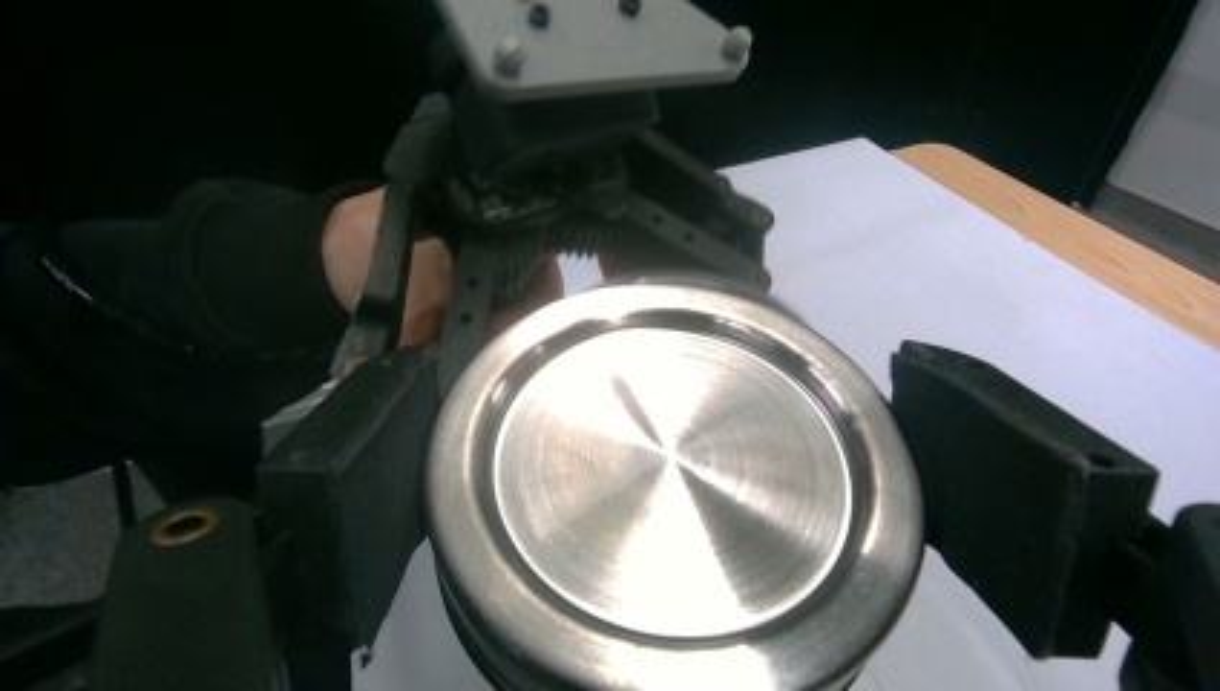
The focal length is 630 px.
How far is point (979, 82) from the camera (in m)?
1.15
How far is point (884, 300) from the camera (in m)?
0.42
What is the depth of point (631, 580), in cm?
7.2
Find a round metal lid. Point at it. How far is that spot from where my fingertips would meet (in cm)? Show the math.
Where the fingertips would meet: at (657, 393), depth ~ 11.2 cm
Round metal lid: at (674, 493), depth ~ 7.9 cm
Forward = object depth - fingertip depth = 7.9 - 11.2 = -3.3 cm
Right of the fingertips ~ -0.1 cm
Down from the fingertips ~ 1.0 cm
Straight-line distance = sqrt(forward**2 + right**2 + down**2) = sqrt((-3.3)**2 + (-0.1)**2 + 1.0**2) = 3.4 cm
